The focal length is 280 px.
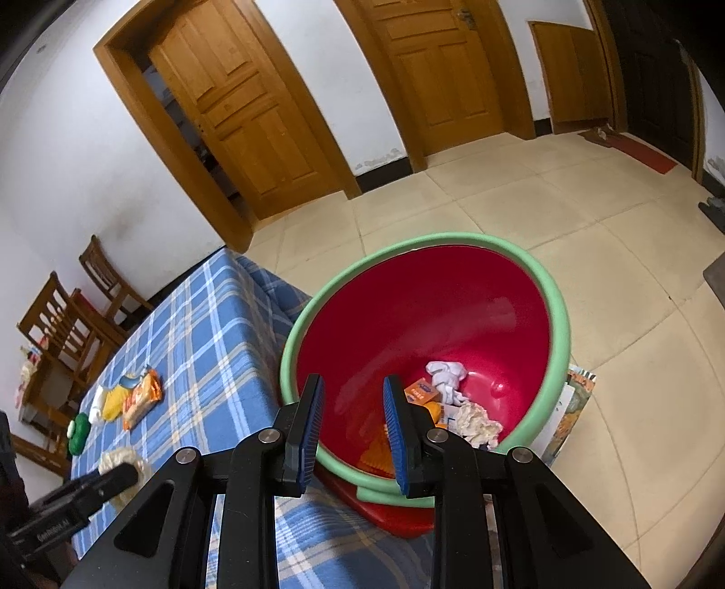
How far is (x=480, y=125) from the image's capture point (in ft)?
5.030

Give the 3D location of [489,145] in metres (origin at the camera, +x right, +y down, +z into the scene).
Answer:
(0.904, -1.120, 1.502)

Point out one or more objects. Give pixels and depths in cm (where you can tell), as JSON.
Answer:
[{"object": "bin", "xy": [453, 238], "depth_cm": 25.7}, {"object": "white tissue", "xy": [447, 376], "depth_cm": 39.4}, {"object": "paper ball", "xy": [120, 456]}, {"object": "small orange box", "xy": [422, 392], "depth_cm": 38.6}]

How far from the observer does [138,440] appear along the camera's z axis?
229 millimetres

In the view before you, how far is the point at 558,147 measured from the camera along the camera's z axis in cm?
121.3

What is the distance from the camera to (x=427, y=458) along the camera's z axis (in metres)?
0.071

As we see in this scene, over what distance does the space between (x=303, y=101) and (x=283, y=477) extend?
1668mm

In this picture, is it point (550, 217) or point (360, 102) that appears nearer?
point (550, 217)

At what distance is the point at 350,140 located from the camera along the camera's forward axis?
1396 millimetres

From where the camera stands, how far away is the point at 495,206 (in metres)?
1.086

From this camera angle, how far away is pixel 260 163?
170.5 cm

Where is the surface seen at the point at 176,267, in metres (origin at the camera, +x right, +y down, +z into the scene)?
(-1.385, -0.328, 1.832)

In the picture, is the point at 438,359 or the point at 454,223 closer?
the point at 438,359

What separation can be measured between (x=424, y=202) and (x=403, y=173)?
1.291 feet

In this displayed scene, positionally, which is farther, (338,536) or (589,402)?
(589,402)

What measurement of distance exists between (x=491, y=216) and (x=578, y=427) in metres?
0.904

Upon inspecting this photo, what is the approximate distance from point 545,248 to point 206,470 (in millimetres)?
1094

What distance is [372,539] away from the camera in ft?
0.466
